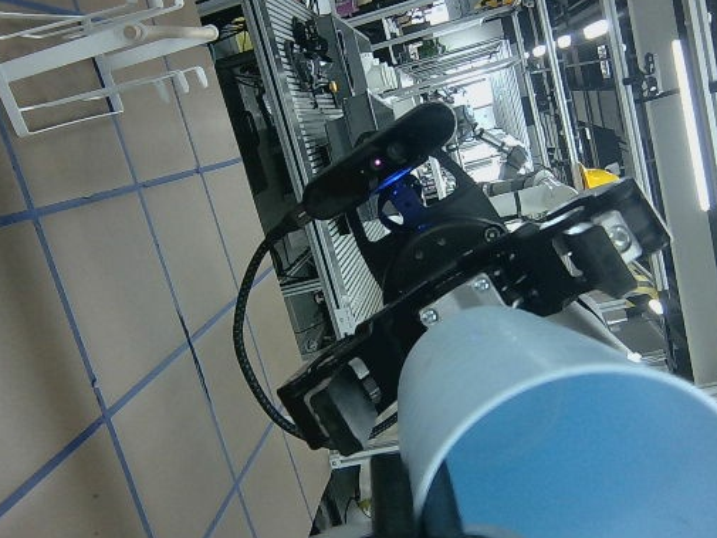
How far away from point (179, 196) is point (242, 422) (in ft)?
1.277

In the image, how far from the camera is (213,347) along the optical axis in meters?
1.067

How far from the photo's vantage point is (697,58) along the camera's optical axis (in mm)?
1429

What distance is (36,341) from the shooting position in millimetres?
668

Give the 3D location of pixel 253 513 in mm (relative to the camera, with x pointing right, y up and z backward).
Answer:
(-171, -398, -1077)

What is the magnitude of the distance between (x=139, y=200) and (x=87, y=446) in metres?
0.367

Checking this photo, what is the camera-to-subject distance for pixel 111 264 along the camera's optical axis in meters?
0.829

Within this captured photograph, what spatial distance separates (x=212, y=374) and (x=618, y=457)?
2.979 feet

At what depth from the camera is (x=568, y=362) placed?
0.146m

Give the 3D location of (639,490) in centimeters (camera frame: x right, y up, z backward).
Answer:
(7.8, -6.2, -18.5)

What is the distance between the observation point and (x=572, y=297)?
24.9cm

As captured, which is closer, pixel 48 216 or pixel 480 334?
pixel 480 334

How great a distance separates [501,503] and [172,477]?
74.0 cm

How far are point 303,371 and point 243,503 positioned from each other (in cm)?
84.6

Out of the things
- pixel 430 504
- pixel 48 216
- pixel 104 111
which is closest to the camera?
pixel 430 504

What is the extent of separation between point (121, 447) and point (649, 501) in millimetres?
701

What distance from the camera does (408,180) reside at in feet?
1.088

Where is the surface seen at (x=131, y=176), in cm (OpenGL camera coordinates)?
(-32.0, 13.0, -92.4)

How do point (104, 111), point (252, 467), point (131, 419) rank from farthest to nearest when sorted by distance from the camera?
point (252, 467) → point (104, 111) → point (131, 419)

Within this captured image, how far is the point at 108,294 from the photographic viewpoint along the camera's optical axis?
0.812m

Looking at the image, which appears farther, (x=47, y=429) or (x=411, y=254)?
(x=47, y=429)

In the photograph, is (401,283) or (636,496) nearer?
(636,496)

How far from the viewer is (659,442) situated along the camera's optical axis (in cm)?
18.0
